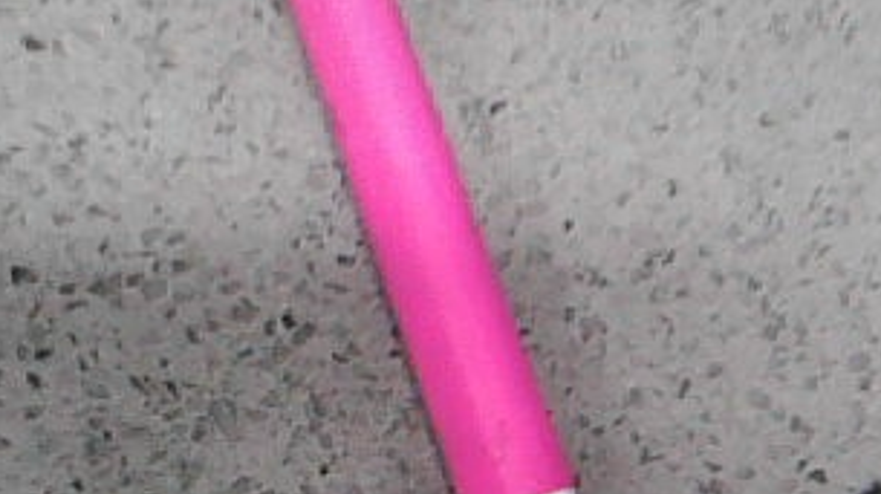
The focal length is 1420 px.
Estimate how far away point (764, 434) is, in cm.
22.1
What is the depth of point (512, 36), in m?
0.231
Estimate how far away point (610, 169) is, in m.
0.228
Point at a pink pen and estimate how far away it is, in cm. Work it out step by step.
Position in the image: (509, 466)
Opposite edges: (340, 146), (434, 110)
Span in pixels = √((434 − 340)² + (146 − 110)²) = 101 px
Physical span ≈ 1.5 cm
Distance = focal length × physical span ÷ span in pixels = 1420 × 1.5 ÷ 101 = 21.1 cm
